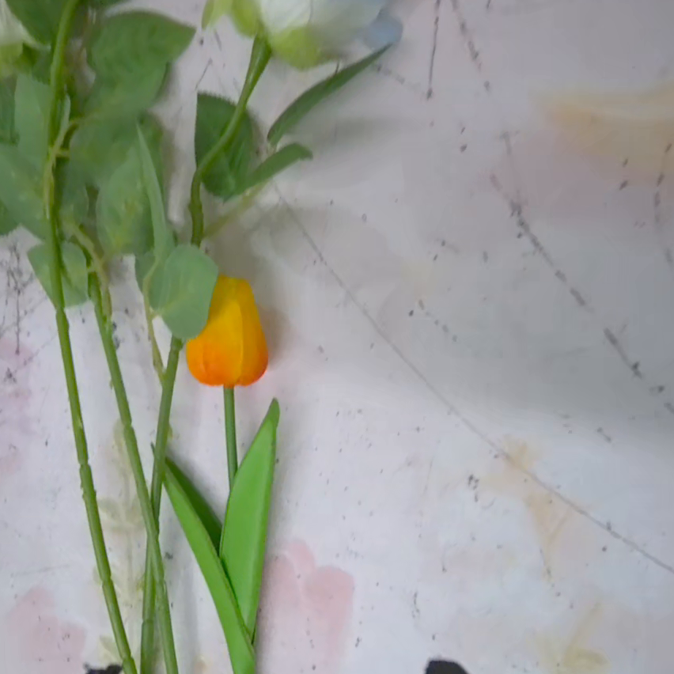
Judging by the image, how wide do you think the orange tulip is in inches?
About 1 in across.
Estimate how far from the lens the orange tulip is. (Unit: inches)
The orange tulip sits about 9 in away.
